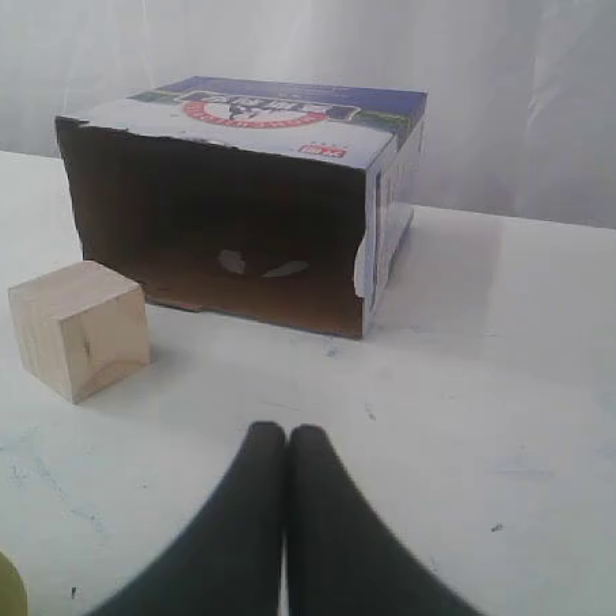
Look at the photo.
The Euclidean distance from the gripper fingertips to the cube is 0.314 m.
